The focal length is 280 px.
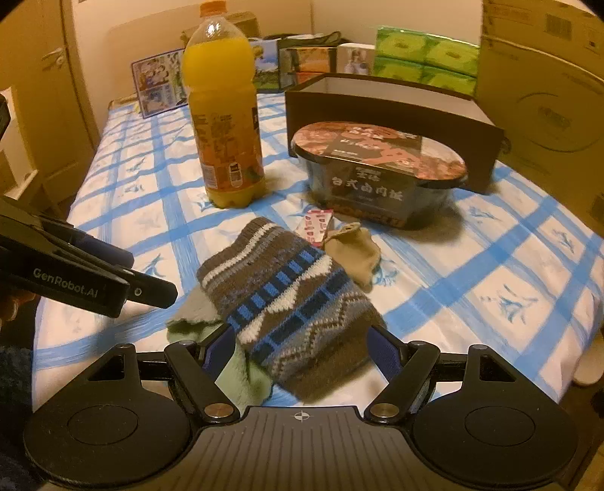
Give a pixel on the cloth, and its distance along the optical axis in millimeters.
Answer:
[245, 373], 196 millimeters

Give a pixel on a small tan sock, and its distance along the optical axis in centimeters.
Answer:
(353, 253), 26.3 centimeters

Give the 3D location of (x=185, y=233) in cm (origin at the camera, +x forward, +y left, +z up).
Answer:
(33.2, 14.3, 3.4)

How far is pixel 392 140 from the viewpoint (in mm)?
309

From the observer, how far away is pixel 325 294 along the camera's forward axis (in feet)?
0.661

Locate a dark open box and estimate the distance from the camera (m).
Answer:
(396,113), 0.347 m

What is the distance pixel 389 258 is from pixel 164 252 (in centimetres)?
25.5

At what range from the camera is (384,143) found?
300 mm

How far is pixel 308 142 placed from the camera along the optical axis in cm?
30.1

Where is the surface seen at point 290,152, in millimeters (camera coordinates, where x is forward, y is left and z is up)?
(460, 18, 185)

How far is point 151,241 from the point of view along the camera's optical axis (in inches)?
12.81

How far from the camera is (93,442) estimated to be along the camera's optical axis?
37 millimetres

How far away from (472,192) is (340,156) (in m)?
0.255

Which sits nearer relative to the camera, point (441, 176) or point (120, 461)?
point (120, 461)

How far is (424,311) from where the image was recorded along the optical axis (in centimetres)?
24.0

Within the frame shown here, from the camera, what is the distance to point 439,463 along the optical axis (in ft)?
0.123

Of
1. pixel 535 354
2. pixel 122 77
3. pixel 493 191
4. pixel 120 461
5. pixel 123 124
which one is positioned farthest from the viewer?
pixel 122 77

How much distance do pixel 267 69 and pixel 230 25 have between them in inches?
26.67

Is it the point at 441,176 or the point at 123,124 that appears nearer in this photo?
the point at 441,176

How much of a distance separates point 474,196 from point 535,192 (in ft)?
0.564
